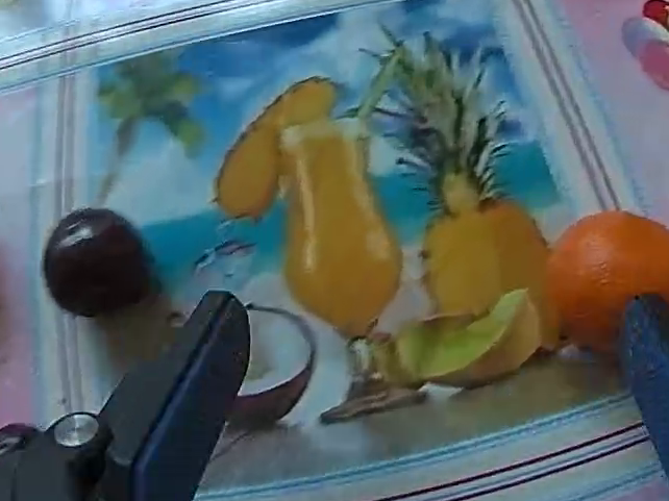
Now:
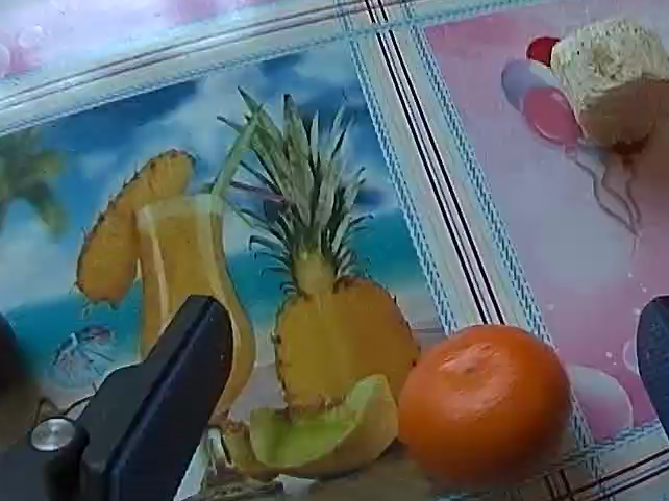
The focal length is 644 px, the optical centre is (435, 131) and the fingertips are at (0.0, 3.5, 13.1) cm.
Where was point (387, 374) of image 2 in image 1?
[530, 288]
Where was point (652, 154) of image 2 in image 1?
out of view
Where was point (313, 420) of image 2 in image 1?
[460, 330]
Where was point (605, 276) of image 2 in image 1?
out of view
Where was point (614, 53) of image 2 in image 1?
out of view
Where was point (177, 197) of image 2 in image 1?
[322, 120]
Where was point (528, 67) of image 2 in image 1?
[644, 23]
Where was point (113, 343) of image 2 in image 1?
[254, 257]
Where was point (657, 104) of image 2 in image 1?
out of view
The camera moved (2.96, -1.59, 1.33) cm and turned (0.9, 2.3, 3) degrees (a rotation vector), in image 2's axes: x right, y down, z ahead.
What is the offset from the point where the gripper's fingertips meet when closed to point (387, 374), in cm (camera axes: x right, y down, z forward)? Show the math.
Match in image 1: (530, 288)
Lens distortion: small
Without the rotation = (530, 288) rotated by (-0.9, -2.3, -3) degrees = (512, 293)
Shift in x = 512 - 387 = 125 px
Pixels from centre = 512 - 435 = 77 px
Depth = (focal length · move right - pixels from centre · move ahead) / shift = (644 · 2.96 - 77 · 1.33) / 125 = (1906.24 - 102.41) / 125 = 1803.83 / 125 = 14.4 cm
Right of the camera ≈ -1.1 cm
Down from the camera ≈ 5.8 cm
From the fingertips = (right, down, depth) - fingertips = (-1.1, 5.8, 14.4) - (0.0, 3.5, 13.1) = (-1.1, 2.3, 1.3) cm
Would the fingertips close on that exact spot? no
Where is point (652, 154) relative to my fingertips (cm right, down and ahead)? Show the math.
Match in image 1: out of view, so can't triangulate
Depth by eye ≈ 17.0 cm
Right of the camera ≈ 6.0 cm
Down from the camera ≈ 0.6 cm
From the fingertips = (right, down, depth) - fingertips = (6.0, 0.6, 17.0) - (0.0, 3.5, 13.1) = (6.0, -2.9, 3.9) cm
Would the fingertips close on that exact spot? no
